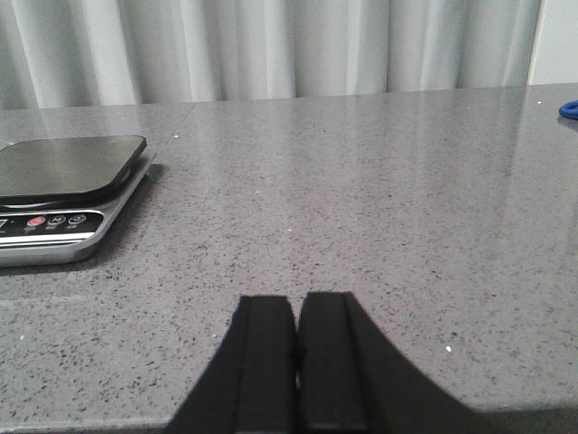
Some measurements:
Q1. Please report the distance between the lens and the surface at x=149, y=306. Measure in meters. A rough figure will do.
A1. Looks like 0.27 meters.

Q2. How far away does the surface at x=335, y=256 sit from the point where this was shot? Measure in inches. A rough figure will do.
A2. It's about 12 inches away.

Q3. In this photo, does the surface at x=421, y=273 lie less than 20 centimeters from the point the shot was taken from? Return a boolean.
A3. False

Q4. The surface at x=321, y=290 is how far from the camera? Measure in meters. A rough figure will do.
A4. Its depth is about 0.27 meters.

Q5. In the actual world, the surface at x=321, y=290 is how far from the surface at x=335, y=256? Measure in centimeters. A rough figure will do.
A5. My estimate is 4 centimeters.

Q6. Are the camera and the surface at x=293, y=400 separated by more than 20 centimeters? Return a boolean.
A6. False

